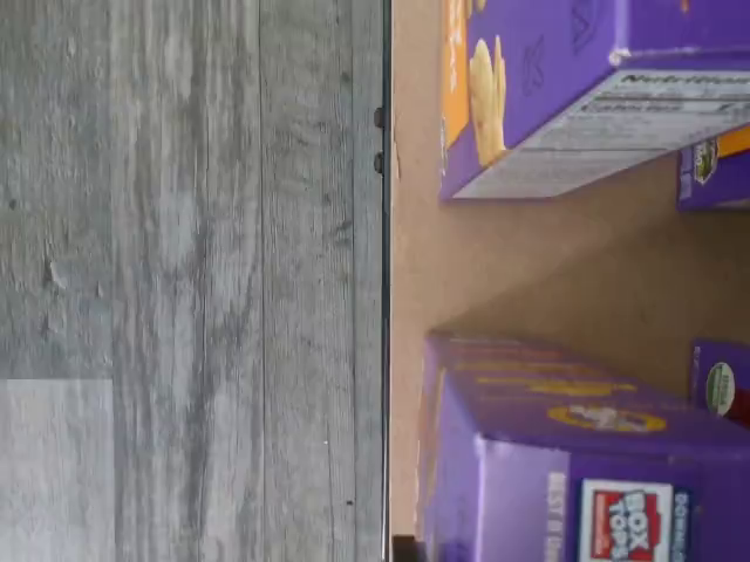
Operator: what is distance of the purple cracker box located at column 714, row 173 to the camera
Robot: Roughly 10.7 inches from the viewpoint.
